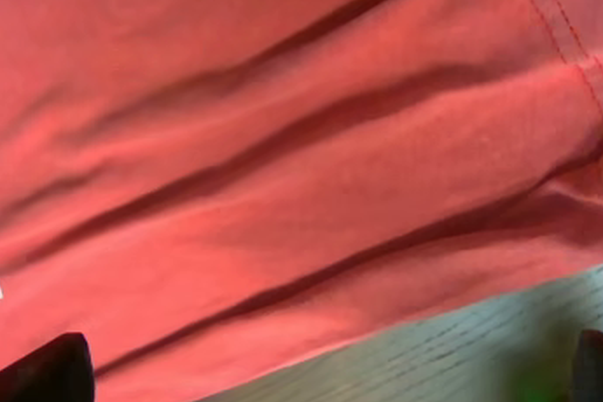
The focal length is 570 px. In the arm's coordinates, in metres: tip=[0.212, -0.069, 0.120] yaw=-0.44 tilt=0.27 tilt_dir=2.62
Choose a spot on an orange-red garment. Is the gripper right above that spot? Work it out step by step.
Orange-red garment: at (217, 110)
Where the gripper would land: (423, 128)
Error right in the picture: about -0.085 m
Error up in the picture: about -0.001 m
Picture right, in the arm's axes = (cos(yaw), sin(yaw)) = (cos(-0.44), sin(-0.44)) = (0.905, -0.426)
Picture up, in the arm's axes = (-sin(yaw), cos(yaw)) = (0.426, 0.905)
Move = error right * picture right + error up * picture up = -0.085 * (0.905, -0.426) + (-0.001) * (0.426, 0.905) = (-0.077, 0.035) m
New position = tip + move = (0.212, -0.069) + (-0.077, 0.035) = (0.135, -0.034) m
Length of the move = sqrt((-0.077)^2 + 0.035^2) = 0.085 m
Lined up (within 0.02 m)? 0.085 >= 0.02, so no
